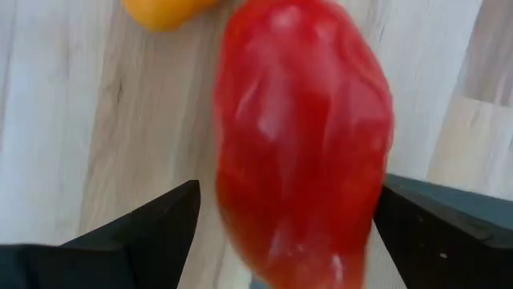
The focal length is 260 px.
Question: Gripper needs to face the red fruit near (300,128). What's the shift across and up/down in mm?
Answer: right 4 mm; up 31 mm

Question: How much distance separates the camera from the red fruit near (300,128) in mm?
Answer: ~85 mm

